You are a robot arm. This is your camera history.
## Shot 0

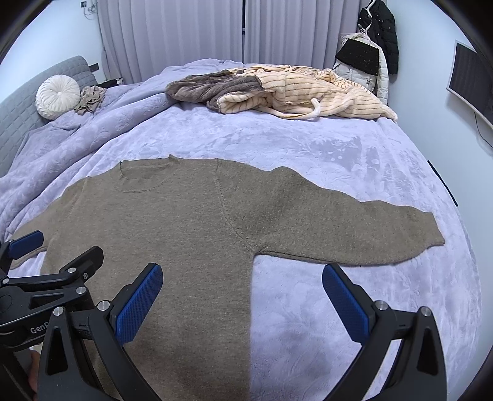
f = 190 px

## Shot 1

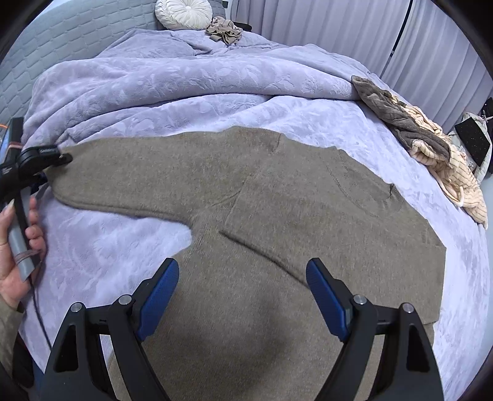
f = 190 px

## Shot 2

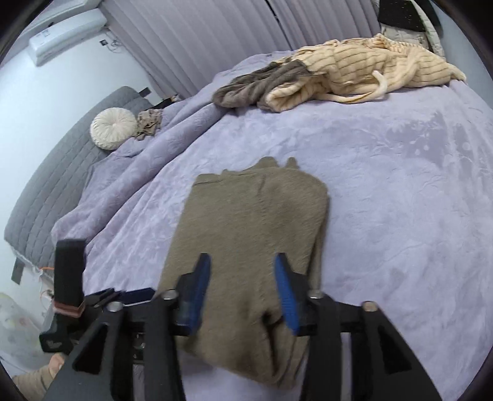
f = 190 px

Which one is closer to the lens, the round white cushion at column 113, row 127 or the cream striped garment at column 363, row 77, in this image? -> The cream striped garment
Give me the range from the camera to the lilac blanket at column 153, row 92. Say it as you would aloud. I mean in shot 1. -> Twenty-seven centimetres
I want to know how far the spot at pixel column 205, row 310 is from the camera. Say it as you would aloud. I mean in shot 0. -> Twenty centimetres
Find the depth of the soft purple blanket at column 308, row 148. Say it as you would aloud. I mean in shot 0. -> Thirty-seven centimetres
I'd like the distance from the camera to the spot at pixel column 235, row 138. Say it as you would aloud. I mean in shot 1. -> Twenty-six centimetres
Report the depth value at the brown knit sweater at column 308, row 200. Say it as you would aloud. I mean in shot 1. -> Twenty-three centimetres
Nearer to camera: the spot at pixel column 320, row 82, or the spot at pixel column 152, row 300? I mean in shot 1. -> The spot at pixel column 152, row 300
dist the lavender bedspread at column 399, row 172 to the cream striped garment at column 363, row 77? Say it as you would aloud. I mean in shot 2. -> Twenty-nine centimetres
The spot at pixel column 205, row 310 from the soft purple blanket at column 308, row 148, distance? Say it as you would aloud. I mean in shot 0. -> Thirty-six centimetres
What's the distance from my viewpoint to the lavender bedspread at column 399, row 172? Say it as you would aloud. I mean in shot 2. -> Eighteen centimetres
